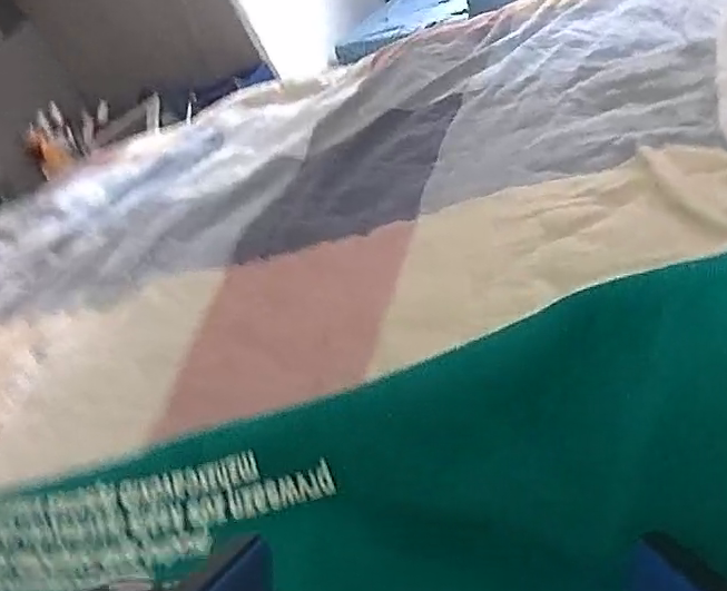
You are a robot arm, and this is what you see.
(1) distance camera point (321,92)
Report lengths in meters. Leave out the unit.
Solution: 0.893
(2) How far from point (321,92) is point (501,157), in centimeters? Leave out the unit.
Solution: 37.4
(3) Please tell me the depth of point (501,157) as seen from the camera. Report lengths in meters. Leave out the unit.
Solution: 0.572
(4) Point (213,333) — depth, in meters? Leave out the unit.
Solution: 0.593
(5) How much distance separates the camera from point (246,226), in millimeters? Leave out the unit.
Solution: 707
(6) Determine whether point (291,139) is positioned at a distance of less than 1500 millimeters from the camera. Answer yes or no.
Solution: yes
